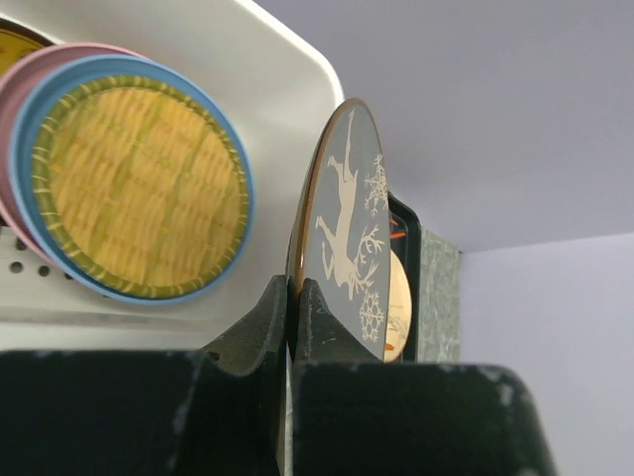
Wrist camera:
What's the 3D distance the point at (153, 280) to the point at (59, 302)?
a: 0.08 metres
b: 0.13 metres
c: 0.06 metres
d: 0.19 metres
a
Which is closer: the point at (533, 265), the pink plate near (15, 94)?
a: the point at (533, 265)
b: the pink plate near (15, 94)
b
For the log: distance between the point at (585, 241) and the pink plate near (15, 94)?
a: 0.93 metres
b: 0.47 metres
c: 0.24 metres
a
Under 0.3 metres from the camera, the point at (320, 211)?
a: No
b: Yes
b
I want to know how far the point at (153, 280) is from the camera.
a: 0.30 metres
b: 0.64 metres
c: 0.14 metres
a
